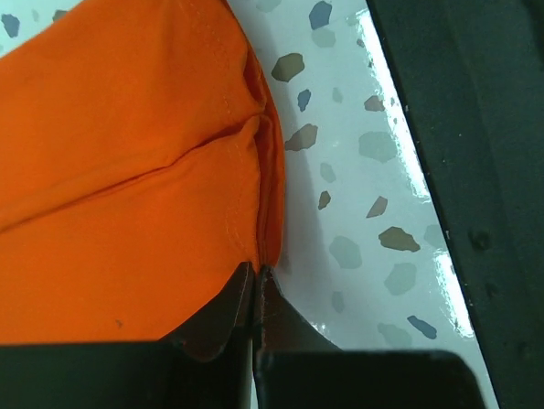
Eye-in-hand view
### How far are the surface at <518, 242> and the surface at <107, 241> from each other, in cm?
22.2

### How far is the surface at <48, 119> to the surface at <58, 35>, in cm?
5.2

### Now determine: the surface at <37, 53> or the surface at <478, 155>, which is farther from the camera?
surface at <37, 53>

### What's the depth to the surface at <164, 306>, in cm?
20.7

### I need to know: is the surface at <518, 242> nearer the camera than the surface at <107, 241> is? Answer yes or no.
yes

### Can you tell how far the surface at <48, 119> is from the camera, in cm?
22.7

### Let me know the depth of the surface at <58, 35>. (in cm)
22.1

